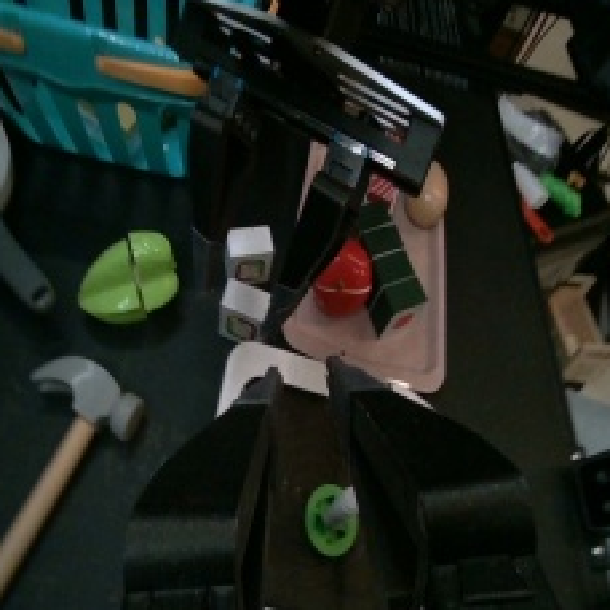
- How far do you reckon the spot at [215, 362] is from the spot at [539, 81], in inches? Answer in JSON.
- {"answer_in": 21.1}
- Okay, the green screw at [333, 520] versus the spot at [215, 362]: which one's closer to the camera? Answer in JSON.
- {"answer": "green screw at [333, 520]"}
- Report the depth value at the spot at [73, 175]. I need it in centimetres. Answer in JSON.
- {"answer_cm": 38.4}
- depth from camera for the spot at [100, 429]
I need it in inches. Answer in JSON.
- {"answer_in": 11.6}
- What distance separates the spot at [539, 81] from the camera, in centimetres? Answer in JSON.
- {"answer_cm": 58.3}
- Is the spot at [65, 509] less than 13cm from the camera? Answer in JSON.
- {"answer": false}
